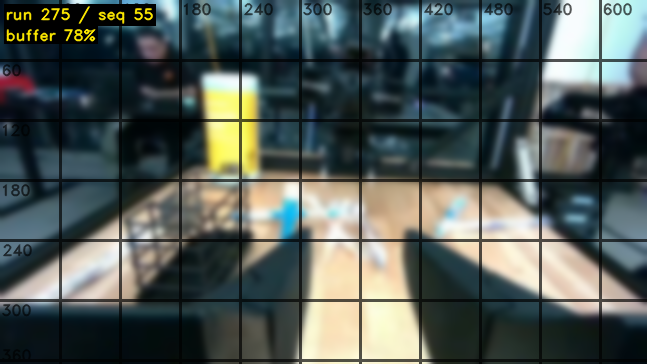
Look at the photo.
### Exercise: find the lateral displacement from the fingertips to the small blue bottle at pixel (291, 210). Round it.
That's 6 cm to the left.

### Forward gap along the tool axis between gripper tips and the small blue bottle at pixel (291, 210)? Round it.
Around 30 cm to go.

